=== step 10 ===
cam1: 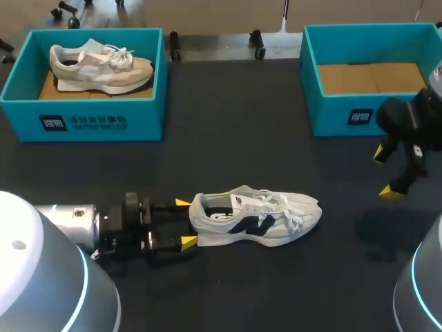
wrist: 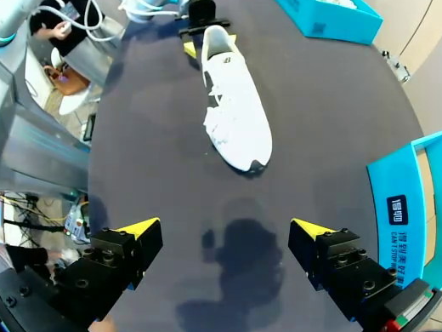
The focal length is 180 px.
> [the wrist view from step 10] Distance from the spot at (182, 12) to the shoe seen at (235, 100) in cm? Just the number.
35.0
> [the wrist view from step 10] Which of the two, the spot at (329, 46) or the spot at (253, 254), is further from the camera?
spot at (329, 46)
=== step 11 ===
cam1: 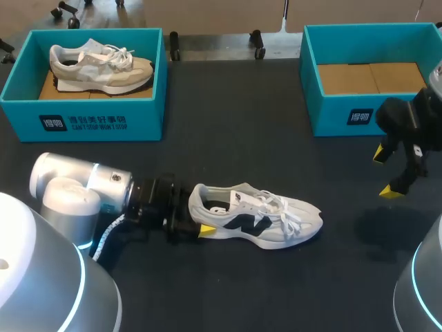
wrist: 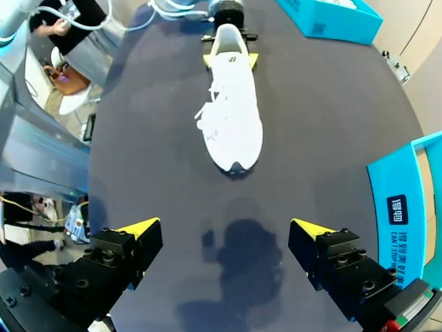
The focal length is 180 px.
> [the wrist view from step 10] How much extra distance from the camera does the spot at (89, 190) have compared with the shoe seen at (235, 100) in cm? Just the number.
7.8
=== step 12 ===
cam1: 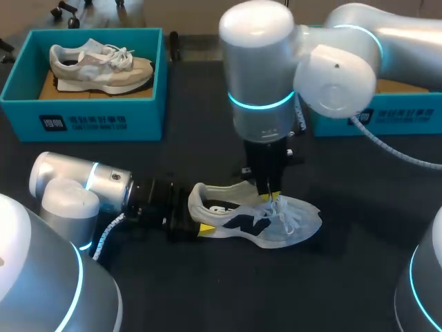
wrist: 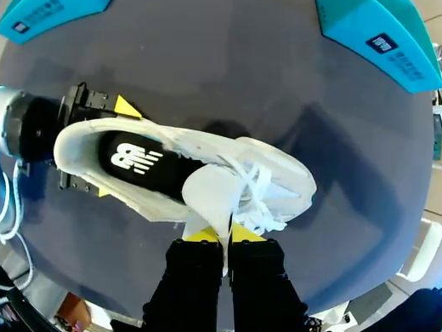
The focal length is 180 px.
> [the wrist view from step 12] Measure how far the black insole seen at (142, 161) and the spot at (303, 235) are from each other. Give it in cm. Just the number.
27.1
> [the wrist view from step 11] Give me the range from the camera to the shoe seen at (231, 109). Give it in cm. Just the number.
27.1
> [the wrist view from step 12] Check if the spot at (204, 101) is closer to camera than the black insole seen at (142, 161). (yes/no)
no
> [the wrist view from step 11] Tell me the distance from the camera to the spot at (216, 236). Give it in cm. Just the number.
30.1
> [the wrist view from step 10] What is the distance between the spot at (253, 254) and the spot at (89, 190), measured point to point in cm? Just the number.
40.1
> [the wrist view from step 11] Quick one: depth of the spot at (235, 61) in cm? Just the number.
27.4
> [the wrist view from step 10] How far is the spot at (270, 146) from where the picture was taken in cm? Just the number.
28.3
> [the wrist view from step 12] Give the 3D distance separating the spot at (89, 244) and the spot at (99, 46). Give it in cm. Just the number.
34.2
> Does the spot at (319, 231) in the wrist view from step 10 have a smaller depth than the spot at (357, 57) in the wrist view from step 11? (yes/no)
yes
